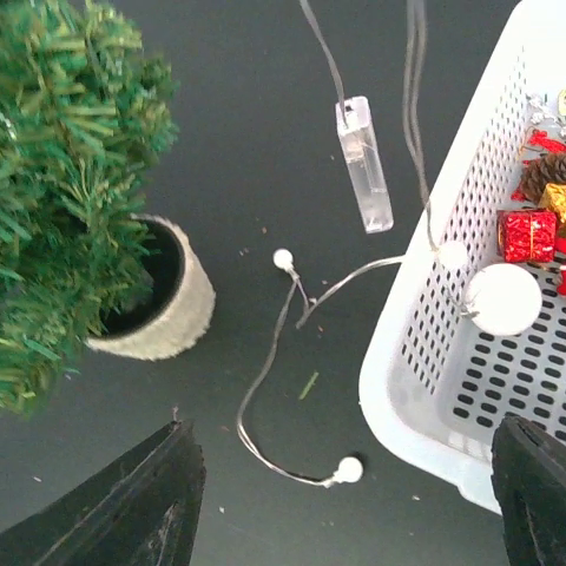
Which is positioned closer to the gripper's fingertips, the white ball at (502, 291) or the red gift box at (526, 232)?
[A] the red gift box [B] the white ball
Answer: [B] the white ball
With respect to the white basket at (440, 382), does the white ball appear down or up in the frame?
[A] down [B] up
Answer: [B] up
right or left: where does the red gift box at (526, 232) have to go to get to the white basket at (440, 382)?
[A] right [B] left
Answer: [B] left
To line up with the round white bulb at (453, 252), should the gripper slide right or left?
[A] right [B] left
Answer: [A] right
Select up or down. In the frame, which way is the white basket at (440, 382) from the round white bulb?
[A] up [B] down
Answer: [B] down
